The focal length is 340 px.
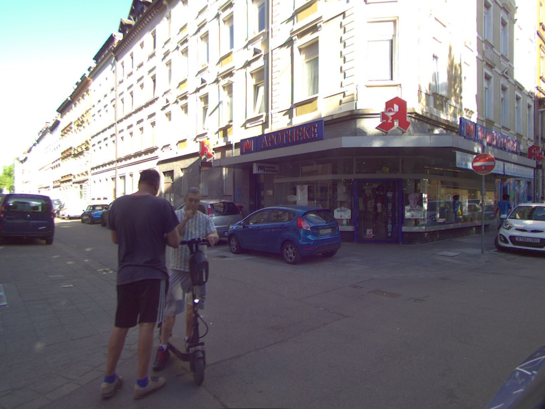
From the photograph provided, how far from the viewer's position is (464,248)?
10.8 m

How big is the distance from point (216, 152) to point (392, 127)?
9.80 meters

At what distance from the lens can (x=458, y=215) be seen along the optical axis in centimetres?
1506

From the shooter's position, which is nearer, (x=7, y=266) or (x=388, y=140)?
(x=7, y=266)

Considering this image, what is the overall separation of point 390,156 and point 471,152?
269cm

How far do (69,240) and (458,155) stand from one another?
47.4 feet

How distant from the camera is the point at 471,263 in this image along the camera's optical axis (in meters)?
8.53

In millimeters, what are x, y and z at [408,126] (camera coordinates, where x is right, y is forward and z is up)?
(4456, 11320, 2478)

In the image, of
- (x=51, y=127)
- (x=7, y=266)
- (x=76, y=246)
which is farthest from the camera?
(x=51, y=127)

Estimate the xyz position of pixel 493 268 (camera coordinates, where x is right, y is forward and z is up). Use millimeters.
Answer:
(4928, 7859, -1380)

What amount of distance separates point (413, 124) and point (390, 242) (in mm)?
3864

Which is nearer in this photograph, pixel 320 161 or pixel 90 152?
pixel 320 161

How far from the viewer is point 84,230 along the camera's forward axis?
59.3ft

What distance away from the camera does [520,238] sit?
9.79 meters

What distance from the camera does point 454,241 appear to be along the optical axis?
1257cm

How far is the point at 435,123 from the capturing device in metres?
12.5

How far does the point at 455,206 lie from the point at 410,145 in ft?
19.4

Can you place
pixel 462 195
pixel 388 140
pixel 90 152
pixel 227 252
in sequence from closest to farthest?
pixel 388 140
pixel 227 252
pixel 462 195
pixel 90 152

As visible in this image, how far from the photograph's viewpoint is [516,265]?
828cm

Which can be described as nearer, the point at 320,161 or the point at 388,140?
the point at 388,140

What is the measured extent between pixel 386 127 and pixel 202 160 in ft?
34.3

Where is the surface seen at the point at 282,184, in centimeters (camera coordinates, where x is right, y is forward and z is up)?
(44, 1465, 83)

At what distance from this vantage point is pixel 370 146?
10.4m
